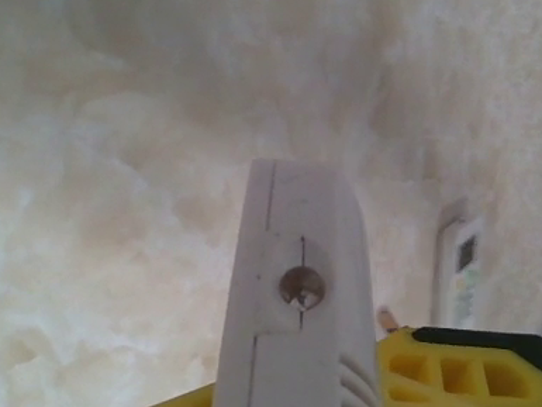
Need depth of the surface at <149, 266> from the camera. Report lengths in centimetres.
about 23.4 cm
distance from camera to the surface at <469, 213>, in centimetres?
about 48.5 cm
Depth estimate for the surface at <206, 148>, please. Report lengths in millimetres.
about 244 mm
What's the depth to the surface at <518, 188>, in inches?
about 22.7 in
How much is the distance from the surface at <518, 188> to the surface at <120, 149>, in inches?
about 19.1 in
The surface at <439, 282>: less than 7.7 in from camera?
no
